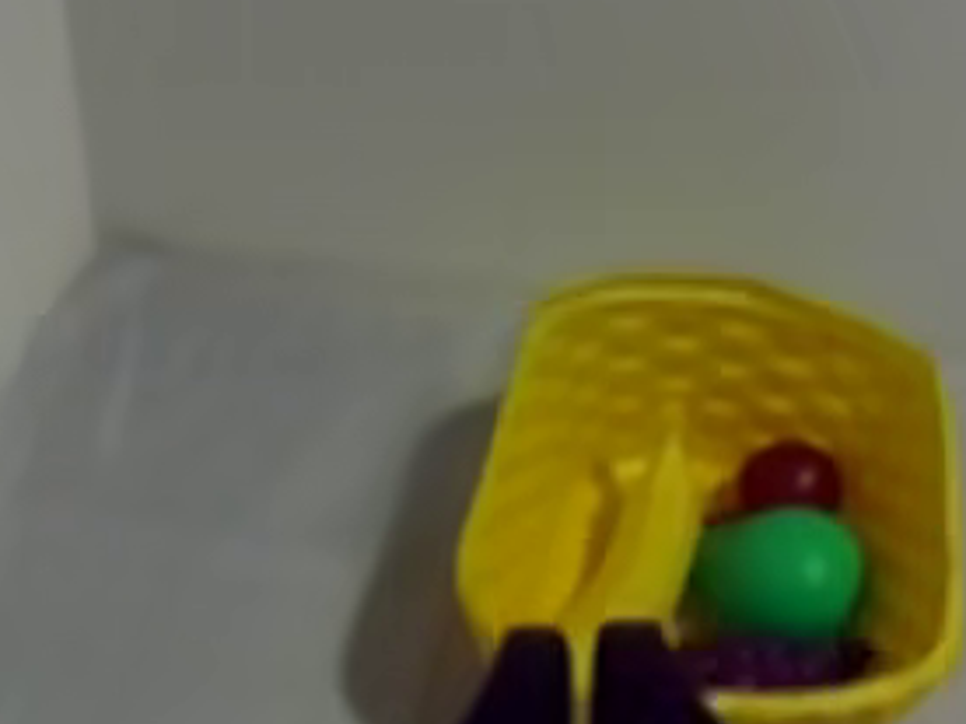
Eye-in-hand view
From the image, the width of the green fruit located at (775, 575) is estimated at 7.6 centimetres.
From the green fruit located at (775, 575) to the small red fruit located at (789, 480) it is 7.0 centimetres.
